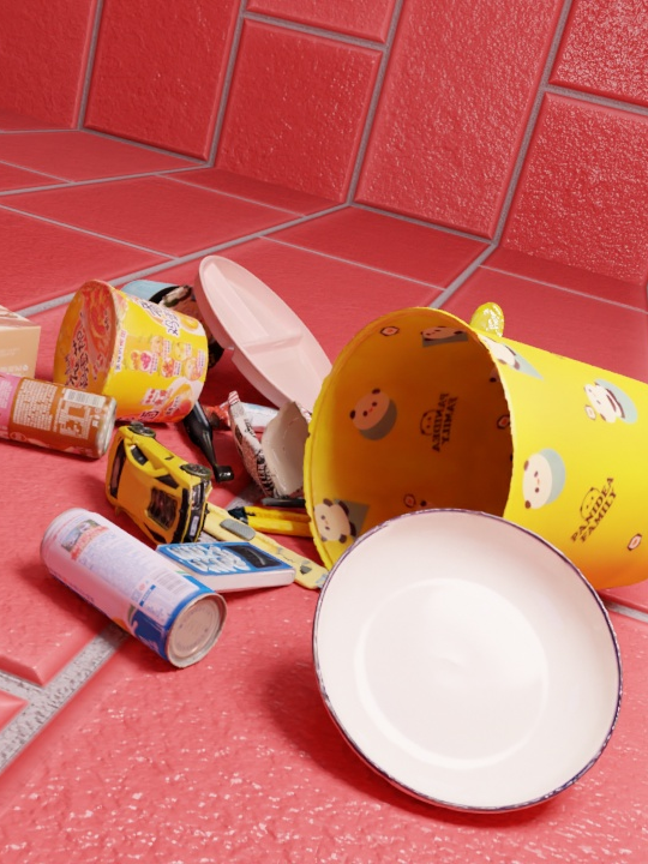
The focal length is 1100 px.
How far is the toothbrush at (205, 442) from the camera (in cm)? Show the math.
Opposite edges: (193, 404), (230, 480)
Real span across the line of sight: about 8.3 cm
Span in pixels = sqrt((230 - 193)^2 + (480 - 404)^2) = 85 px
Depth = focal length * real span / span in pixels = 1100 * 8.3 / 85 = 107.4 cm
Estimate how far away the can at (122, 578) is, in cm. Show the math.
Opposite edges: (46, 530), (215, 642)
Real span across the line of sight: about 13.6 cm
Span in pixels = sqrt((215 - 46)^2 + (642 - 530)^2) = 203 px
Depth = focal length * real span / span in pixels = 1100 * 13.6 / 203 = 73.7 cm
